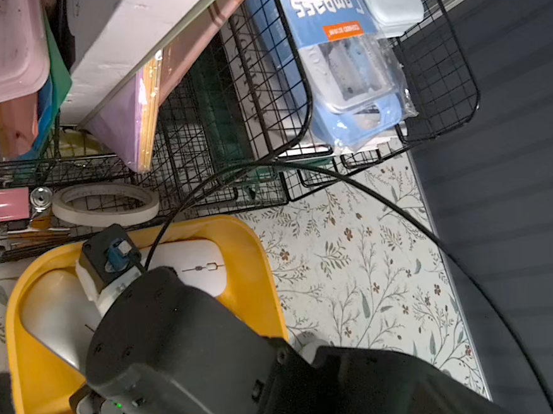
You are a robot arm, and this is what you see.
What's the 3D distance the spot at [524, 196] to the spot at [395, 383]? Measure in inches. About 25.3 in.
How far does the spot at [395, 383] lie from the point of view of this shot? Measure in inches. About 7.0 in.
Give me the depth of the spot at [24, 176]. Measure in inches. About 12.2 in.
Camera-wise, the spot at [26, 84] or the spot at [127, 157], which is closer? The spot at [26, 84].
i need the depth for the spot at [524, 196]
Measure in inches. About 28.6 in.
